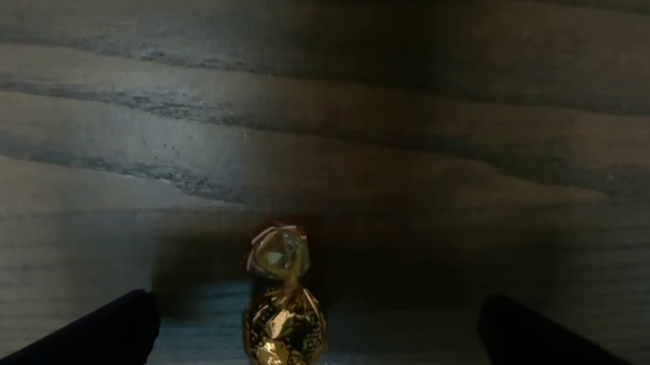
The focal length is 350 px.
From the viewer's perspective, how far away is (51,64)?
87mm

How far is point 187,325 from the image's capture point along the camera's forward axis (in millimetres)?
104

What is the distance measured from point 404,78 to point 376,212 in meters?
0.037

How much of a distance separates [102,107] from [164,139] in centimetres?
1.7

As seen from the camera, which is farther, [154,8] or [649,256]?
[649,256]

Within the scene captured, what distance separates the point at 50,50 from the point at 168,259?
6.1cm

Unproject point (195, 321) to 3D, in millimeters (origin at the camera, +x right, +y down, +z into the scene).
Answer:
(-38, 41, 104)

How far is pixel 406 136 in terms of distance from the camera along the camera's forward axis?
9.7 cm

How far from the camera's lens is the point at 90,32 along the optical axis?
0.283 ft

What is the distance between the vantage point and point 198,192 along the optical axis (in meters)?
0.097

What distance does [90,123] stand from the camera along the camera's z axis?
0.299ft

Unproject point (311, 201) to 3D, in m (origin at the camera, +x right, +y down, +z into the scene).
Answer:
(-0.004, 0.005, 0.099)

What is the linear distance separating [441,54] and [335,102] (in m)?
0.030

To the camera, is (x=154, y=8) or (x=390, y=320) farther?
(x=390, y=320)

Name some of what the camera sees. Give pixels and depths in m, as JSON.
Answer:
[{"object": "gold-wrapped candy", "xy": [284, 324], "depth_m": 0.091}]

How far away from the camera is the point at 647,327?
112mm

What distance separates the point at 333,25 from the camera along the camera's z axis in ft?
0.295
